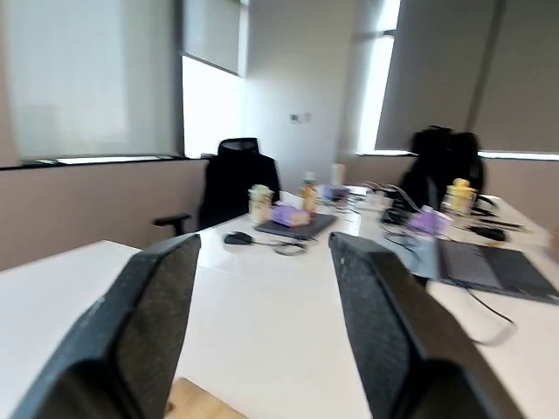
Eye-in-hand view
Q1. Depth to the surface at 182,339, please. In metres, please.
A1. About 0.083 m

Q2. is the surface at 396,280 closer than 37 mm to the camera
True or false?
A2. False

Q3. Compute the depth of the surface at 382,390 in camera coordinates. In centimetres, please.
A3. About 6.3 cm

